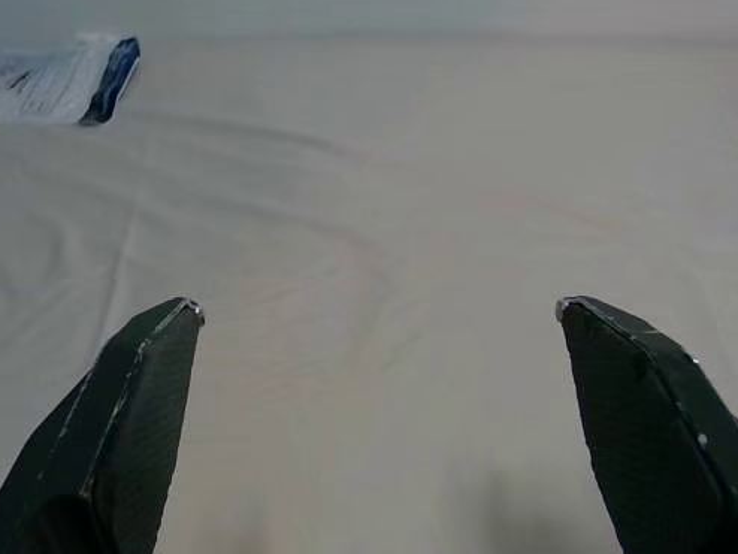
Of the surface at x=414, y=51 and the surface at x=652, y=517, the one with the larger depth is the surface at x=414, y=51.
From the viewpoint of this photo, the surface at x=44, y=532 is 6.3 centimeters away.
In this image, the depth of the surface at x=411, y=417 is roughly 44.4 centimeters.
Measured from the camera, the surface at x=729, y=254 is 55.9 centimeters away.
